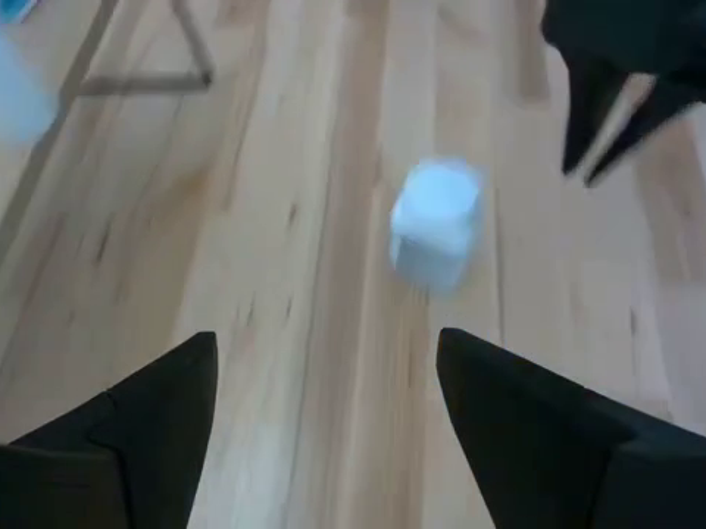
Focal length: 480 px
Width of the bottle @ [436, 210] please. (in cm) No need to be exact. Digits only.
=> 5
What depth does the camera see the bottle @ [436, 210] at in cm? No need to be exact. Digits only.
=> 25
